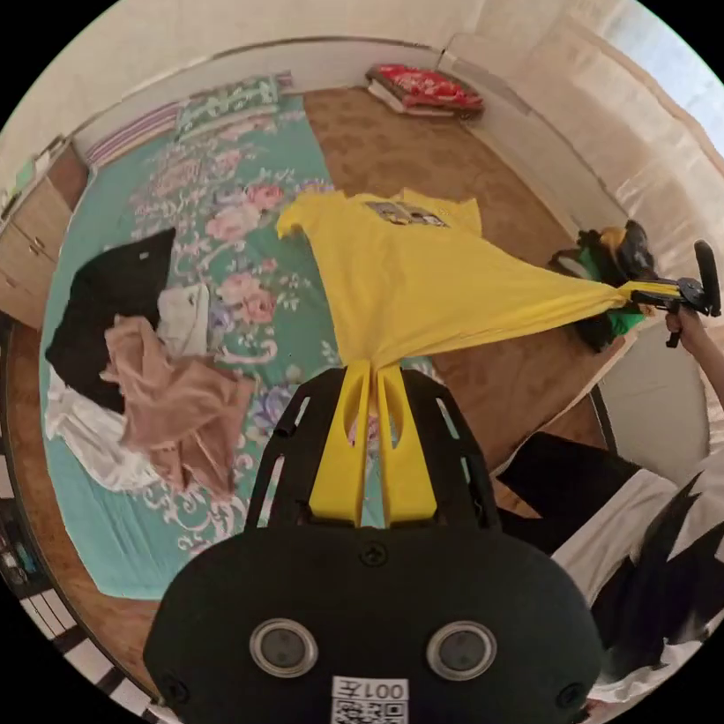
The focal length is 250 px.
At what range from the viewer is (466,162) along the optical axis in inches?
34.52

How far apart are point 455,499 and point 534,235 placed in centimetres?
115.3

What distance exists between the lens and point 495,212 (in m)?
0.796

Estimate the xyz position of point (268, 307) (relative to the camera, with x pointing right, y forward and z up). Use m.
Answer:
(-0.240, 0.604, 0.139)

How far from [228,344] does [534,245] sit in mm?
1120

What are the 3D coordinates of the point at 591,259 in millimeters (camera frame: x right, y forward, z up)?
(728, 538, 334)

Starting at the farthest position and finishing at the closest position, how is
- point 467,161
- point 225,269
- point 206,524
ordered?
point 467,161 > point 225,269 > point 206,524

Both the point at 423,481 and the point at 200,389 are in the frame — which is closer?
the point at 423,481

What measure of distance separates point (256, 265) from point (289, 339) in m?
0.246

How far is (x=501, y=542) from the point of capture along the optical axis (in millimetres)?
45

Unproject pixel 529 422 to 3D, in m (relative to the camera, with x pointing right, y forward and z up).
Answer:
(0.478, 0.597, -0.176)

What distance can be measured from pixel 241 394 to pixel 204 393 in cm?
8.6

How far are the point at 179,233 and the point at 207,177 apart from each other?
12.20 inches

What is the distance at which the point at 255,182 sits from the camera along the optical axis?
71.8 centimetres

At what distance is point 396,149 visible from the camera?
33.55 inches

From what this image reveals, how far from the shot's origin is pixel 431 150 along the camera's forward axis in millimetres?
877

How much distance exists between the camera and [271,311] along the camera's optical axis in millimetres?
602

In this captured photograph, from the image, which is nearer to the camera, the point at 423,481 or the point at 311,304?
the point at 423,481

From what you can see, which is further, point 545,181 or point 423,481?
point 545,181

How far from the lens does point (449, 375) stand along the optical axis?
60.7 centimetres

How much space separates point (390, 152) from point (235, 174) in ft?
2.124

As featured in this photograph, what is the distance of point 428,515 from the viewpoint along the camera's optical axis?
0.196ft

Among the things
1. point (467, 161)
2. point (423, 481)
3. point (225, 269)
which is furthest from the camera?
point (467, 161)
